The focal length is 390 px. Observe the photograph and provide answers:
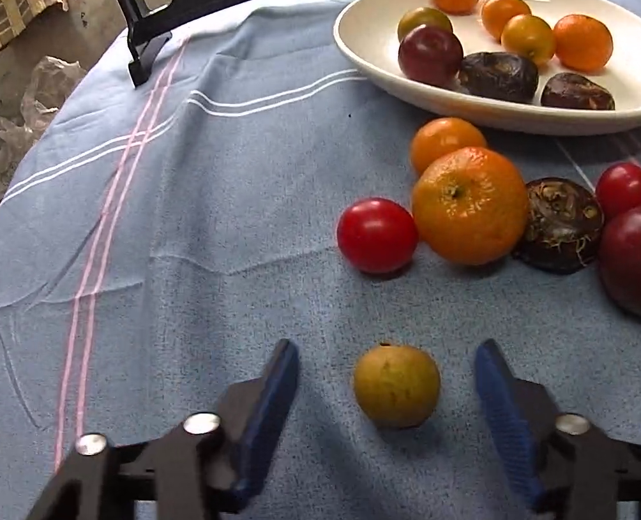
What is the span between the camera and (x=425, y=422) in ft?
0.376

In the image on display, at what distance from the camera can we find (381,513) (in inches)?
3.93

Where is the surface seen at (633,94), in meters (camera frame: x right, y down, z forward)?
(0.198, -0.110, 0.177)

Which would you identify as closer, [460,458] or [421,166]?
[460,458]

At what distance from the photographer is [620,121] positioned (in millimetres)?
135

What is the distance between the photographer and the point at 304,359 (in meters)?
0.138

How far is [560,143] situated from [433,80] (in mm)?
79

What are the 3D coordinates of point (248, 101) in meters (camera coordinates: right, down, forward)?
(-0.054, -0.111, 0.260)

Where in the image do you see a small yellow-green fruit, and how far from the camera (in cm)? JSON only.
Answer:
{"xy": [396, 385], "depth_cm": 10.5}

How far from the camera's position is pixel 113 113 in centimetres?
31.8

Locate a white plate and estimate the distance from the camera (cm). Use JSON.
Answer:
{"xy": [366, 43], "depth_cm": 24.4}

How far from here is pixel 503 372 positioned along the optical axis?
92 mm

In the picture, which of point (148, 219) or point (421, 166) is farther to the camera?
point (148, 219)

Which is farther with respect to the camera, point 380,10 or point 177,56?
point 177,56

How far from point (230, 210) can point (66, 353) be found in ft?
0.384

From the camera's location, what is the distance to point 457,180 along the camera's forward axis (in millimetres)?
125

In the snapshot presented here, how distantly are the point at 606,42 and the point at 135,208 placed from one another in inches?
12.52

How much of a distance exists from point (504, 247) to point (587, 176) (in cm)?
8.5

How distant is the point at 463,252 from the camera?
0.415 feet
